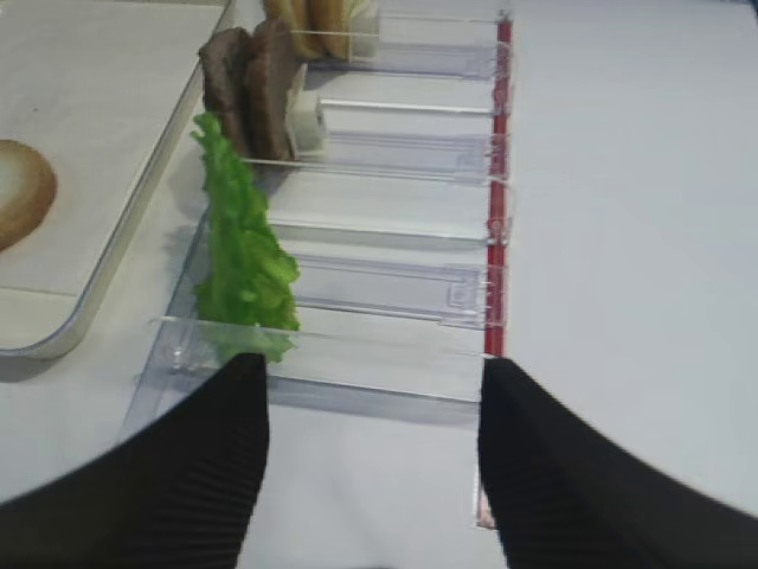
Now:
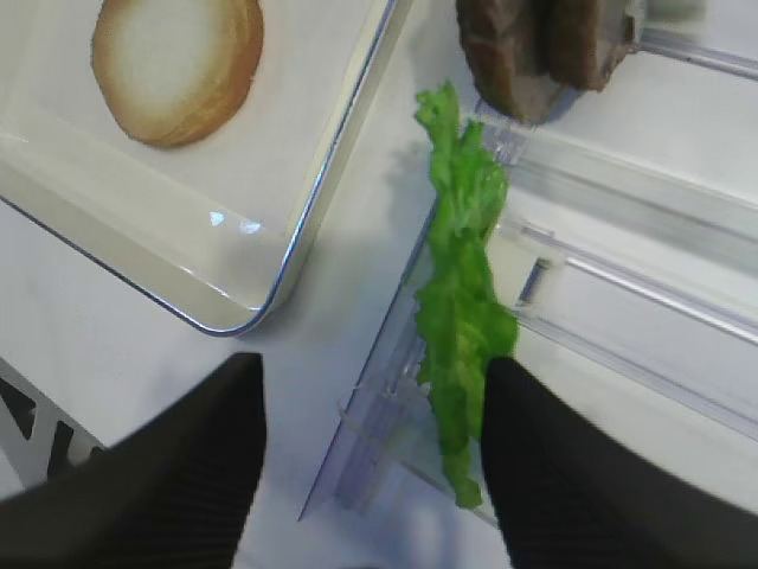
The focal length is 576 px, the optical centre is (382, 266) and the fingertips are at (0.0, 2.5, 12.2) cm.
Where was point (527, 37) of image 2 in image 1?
[239, 116]
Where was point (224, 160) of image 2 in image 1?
[20, 260]
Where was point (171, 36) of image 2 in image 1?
out of view
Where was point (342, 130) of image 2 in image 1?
[130, 209]
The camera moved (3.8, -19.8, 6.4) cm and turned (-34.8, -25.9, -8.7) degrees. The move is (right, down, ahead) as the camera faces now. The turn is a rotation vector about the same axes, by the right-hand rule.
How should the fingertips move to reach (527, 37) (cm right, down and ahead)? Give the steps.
In image 1: (239, 116)
Lens distortion: small
Without the rotation = (239, 116) rotated by (34.8, 25.9, 8.7) degrees = (583, -421)
Shift in y = -421 - 37 = -458 px
Pixels from centre = -421 - 266 = -687 px
Depth = (focal length * move down - pixels from centre * move ahead) / shift = (576 * (-19.8) - (-687) * 6.4) / (-458) = (-11404.8 - (-4396.8)) / (-458) = -7008 / (-458) = 15.3 cm
Right of the camera = (x - centre x) * depth / focal length = (527 - 382) * 15.3 / 576 = 3.9 cm
Down from the camera = (y - centre y) * depth / focal length = (37 - 266) * 15.3 / 576 = -6.1 cm
From the fingertips = (right, down, depth) - fingertips = (3.9, -6.1, 15.3) - (0.0, 2.5, 12.2) = (3.9, -8.6, 3.1) cm
Between the fingers? no
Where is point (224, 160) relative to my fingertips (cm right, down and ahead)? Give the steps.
In image 1: (20, 260)
Lens distortion: small
Without the rotation = (20, 260) rotated by (34.8, 25.9, 8.7) degrees = (316, -154)
Shift in y = -154 - 160 = -314 px
Pixels from centre = -154 - 266 = -420 px
Depth = (focal length * move down - pixels from centre * move ahead) / shift = (576 * (-19.8) - (-420) * 6.4) / (-314) = (-11404.8 - (-2688)) / (-314) = -8716.8 / (-314) = 27.8 cm
Right of the camera = (x - centre x) * depth / focal length = (224 - 382) * 27.8 / 576 = -7.6 cm
Down from the camera = (y - centre y) * depth / focal length = (160 - 266) * 27.8 / 576 = -5.1 cm
From the fingertips = (right, down, depth) - fingertips = (-7.6, -5.1, 27.8) - (0.0, 2.5, 12.2) = (-7.6, -7.6, 15.6) cm
Between the fingers? no
